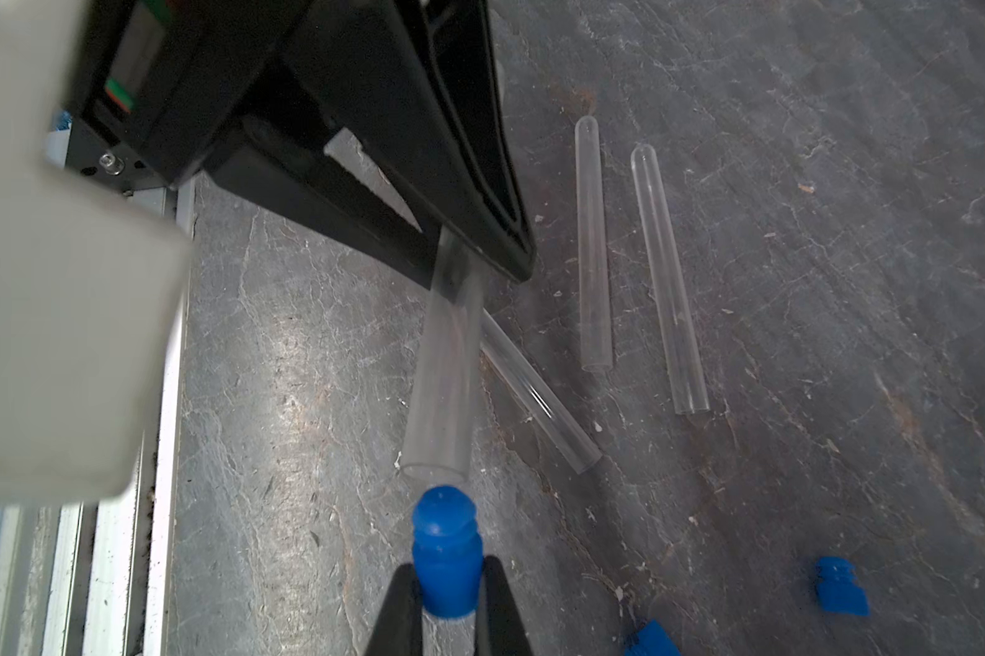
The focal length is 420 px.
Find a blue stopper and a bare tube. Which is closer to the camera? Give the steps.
Blue stopper: pixel (445, 551), depth ≈ 8.4 cm
Bare tube: pixel (690, 396), depth ≈ 20.4 cm
Comparison: 8.4 < 20.4
Closer to the camera: blue stopper
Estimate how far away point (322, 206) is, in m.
0.104
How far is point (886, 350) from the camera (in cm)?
21.6
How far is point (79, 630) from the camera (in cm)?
20.1
